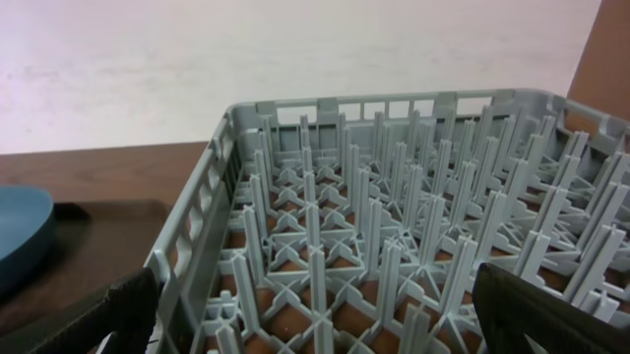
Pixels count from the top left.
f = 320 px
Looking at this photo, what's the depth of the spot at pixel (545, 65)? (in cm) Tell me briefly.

Measured from the camera, the spot at pixel (545, 65) is 58.2 centimetres away.

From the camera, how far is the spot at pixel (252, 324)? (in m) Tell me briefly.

Looking through the camera, the spot at pixel (252, 324) is about 0.254 metres away.

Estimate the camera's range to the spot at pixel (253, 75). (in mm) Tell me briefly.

The estimated depth of the spot at pixel (253, 75) from the camera is 551 millimetres.

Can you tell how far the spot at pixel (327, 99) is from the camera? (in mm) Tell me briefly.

From where the picture was taken, the spot at pixel (327, 99) is about 481 millimetres away.

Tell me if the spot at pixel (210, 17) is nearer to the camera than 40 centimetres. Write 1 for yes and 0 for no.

0

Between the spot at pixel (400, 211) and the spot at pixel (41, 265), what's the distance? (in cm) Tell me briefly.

Between the spot at pixel (400, 211) and the spot at pixel (41, 265), the distance is 40.3 centimetres.

